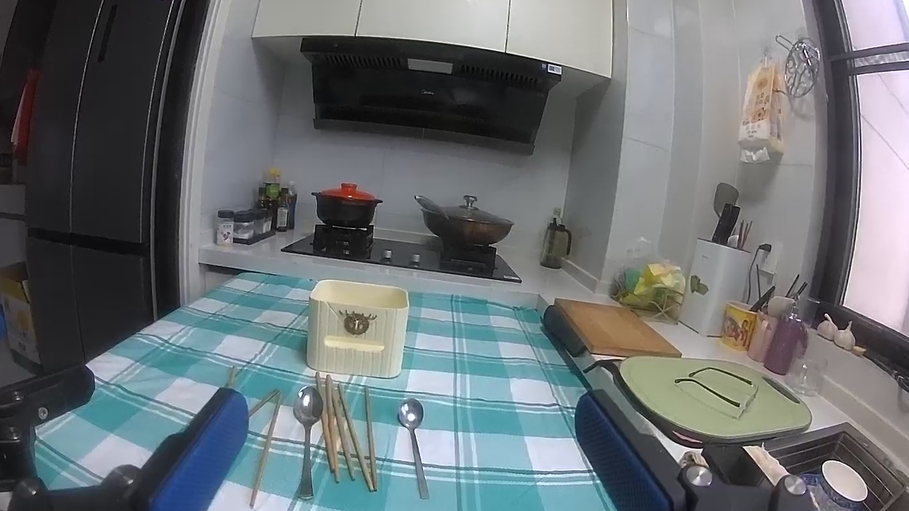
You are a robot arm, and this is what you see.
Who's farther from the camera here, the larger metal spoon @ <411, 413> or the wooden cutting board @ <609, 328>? The wooden cutting board is more distant.
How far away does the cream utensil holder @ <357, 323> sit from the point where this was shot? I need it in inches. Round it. Looks like 24 inches.
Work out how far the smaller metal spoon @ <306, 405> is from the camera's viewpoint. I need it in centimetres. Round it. Around 50 centimetres.
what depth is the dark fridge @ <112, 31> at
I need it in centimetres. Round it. 89 centimetres, roughly.
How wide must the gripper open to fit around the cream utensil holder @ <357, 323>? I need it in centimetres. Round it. Maybe 15 centimetres.
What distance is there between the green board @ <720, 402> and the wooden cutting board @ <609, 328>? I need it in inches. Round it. About 13 inches.
